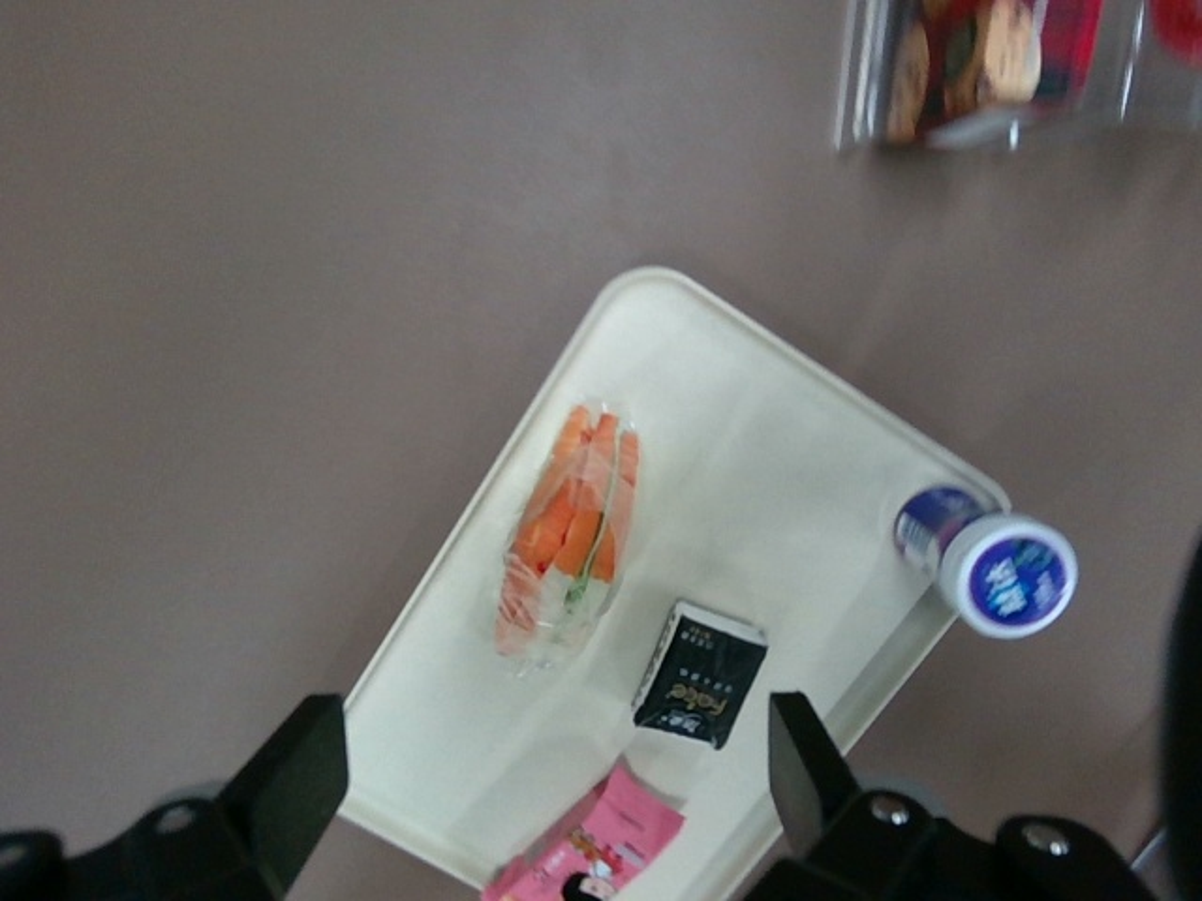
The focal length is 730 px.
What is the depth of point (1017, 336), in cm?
38.2
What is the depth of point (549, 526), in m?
0.305
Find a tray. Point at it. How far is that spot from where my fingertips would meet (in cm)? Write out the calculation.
Where the fingertips would meet: pixel (563, 700), depth ≈ 15.5 cm
Tray: pixel (778, 477), depth ≈ 39.8 cm
Ahead = object depth - fingertip depth = 39.8 - 15.5 = 24.3 cm
Right of the fingertips ≈ 10.3 cm
Down from the fingertips ≈ -3.9 cm
Total distance = √(ahead² + right² + down²) = √(24.3² + 10.3² + (-3.9)²) = 26.7 cm
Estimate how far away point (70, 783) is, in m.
0.442
